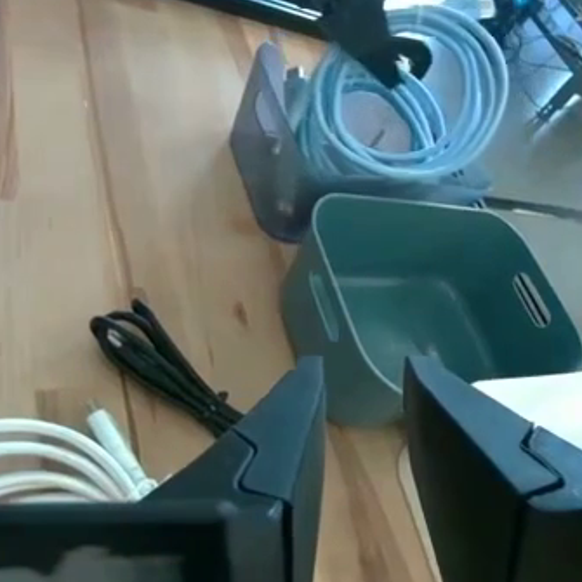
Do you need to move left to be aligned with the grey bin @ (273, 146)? yes
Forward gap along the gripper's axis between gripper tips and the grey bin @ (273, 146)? 33 centimeters
